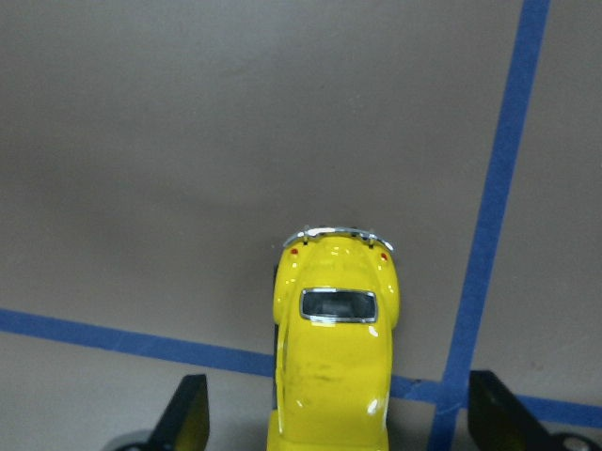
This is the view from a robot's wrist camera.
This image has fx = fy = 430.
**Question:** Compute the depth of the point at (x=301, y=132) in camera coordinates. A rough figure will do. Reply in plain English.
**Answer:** Estimated at 7 inches.

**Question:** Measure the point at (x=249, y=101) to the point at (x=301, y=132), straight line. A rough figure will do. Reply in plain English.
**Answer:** Straight line: 1 inch.

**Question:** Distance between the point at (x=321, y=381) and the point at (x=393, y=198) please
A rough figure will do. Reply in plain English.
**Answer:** Best guess: 3 inches.

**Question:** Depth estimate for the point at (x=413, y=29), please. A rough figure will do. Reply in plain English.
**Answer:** Looks like 6 inches.

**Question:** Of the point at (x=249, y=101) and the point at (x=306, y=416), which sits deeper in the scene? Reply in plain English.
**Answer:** The point at (x=249, y=101) is farther.

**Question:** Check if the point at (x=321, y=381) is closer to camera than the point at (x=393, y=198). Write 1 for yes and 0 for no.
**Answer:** 1

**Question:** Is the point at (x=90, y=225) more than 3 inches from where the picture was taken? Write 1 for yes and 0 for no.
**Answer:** 1

